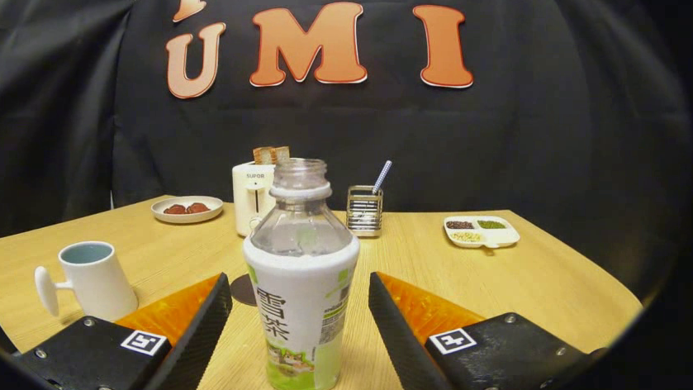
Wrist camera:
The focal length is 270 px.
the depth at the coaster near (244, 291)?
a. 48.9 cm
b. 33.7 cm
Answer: b
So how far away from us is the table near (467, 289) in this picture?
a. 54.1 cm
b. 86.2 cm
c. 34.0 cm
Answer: c
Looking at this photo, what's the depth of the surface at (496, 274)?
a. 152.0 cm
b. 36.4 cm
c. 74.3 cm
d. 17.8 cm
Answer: b
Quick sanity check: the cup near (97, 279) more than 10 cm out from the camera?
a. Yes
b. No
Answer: a
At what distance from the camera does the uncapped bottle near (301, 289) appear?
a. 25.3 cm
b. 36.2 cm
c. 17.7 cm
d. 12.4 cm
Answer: d
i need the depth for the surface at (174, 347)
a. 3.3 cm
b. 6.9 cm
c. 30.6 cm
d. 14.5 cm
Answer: b
